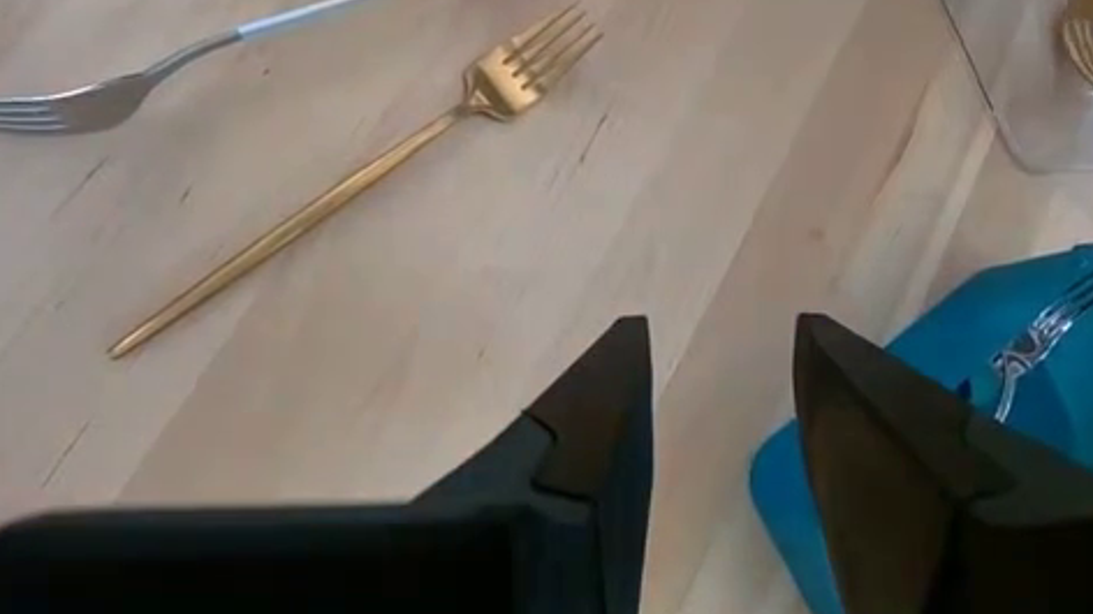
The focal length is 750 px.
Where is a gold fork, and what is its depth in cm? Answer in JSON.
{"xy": [515, 72], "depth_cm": 27.1}
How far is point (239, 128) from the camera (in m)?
0.24
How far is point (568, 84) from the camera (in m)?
0.28
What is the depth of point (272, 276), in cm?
23.8
